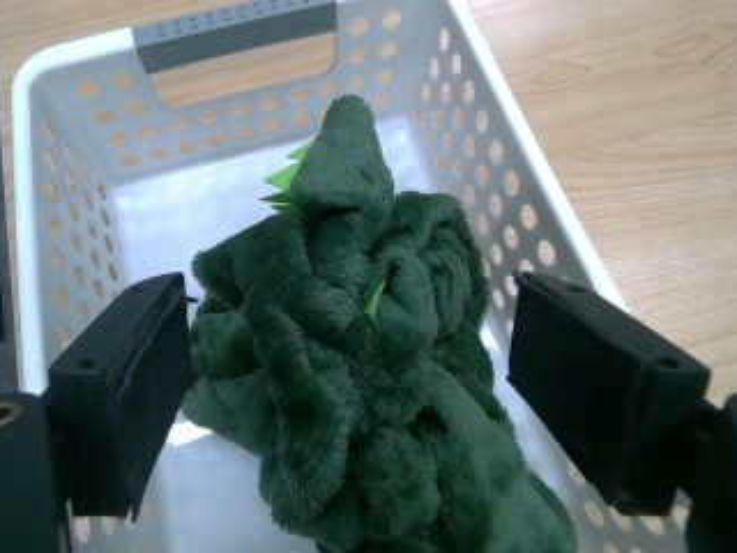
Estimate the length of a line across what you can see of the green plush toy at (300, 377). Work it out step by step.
Physical span ≈ 12.3 cm
Endpoints: (187, 416), (481, 316)
Span in the image = √((481 − 187)² + (416 − 316)²) = 311 px
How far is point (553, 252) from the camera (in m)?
0.16
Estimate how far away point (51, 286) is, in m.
0.16
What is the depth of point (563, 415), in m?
0.09
